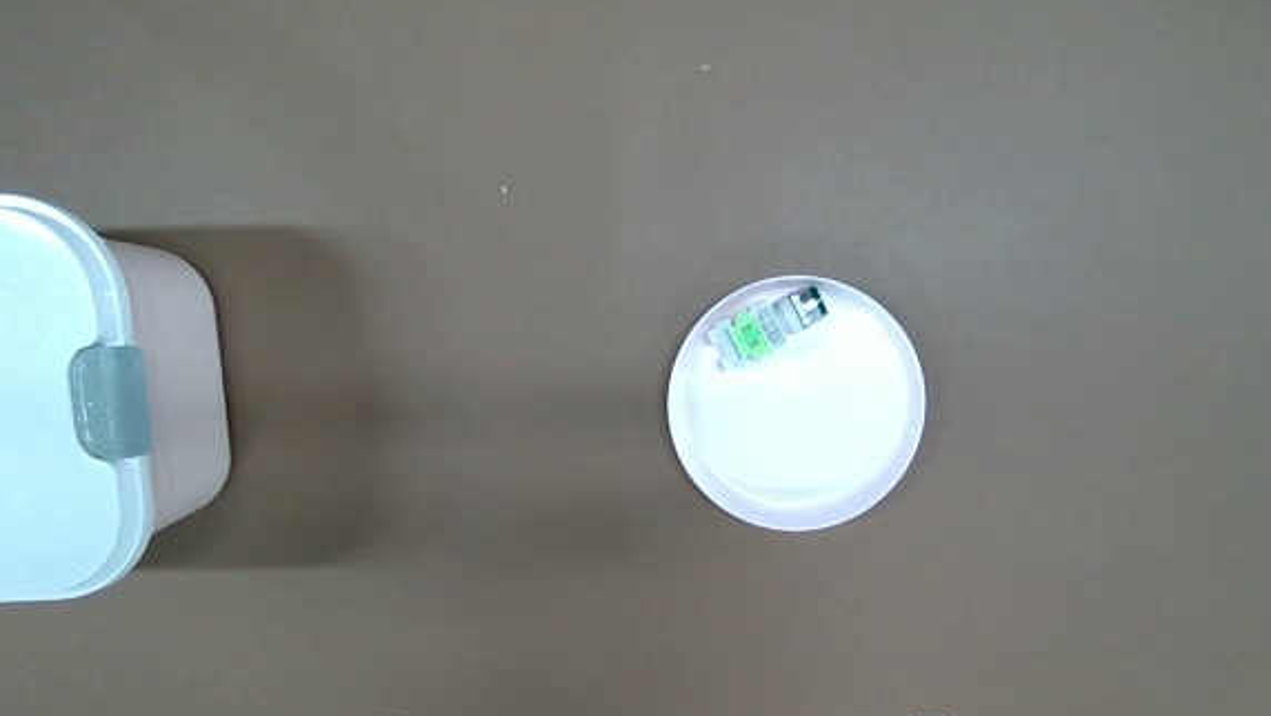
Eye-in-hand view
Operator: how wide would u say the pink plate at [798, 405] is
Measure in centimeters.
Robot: 19 centimeters
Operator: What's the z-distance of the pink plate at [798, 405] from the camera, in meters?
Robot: 0.63 meters
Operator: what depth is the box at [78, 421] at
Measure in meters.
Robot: 0.49 meters
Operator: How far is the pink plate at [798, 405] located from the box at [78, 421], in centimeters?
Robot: 45 centimeters
